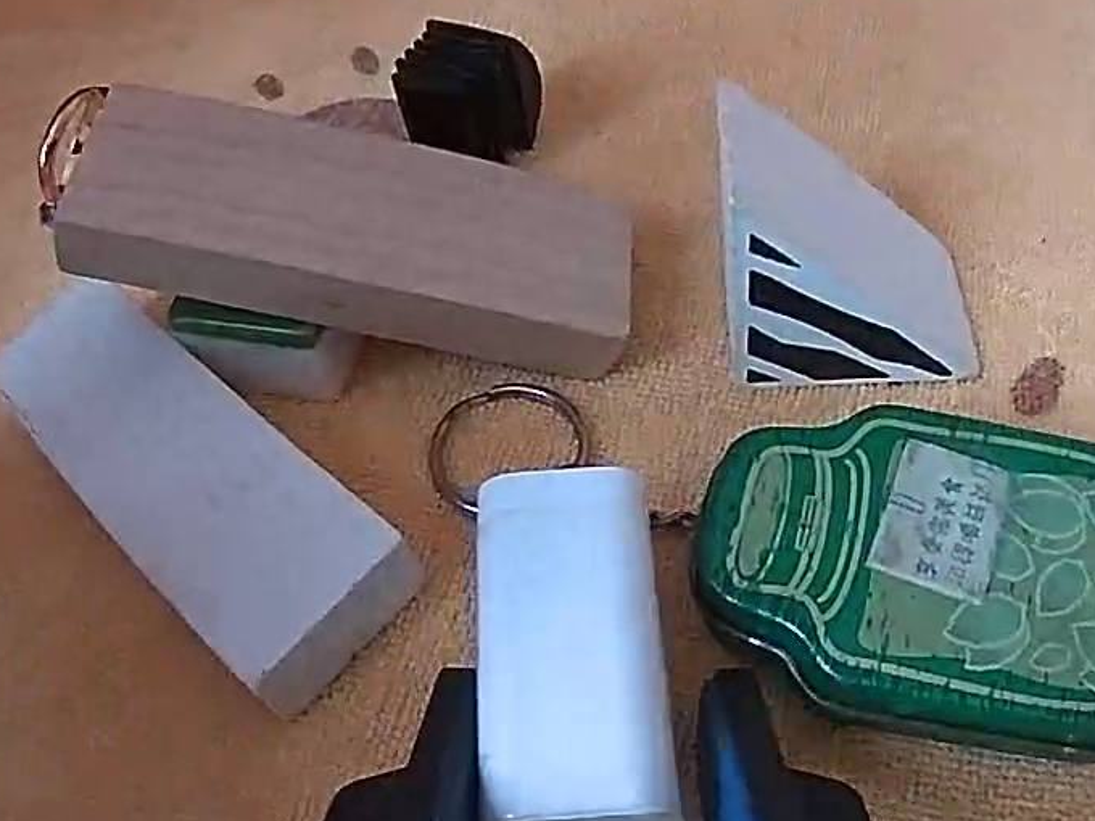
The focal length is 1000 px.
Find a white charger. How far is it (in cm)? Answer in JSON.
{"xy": [575, 676], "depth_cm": 10.4}
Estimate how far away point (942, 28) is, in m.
0.21
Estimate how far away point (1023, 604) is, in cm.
11.5
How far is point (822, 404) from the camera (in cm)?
15.6
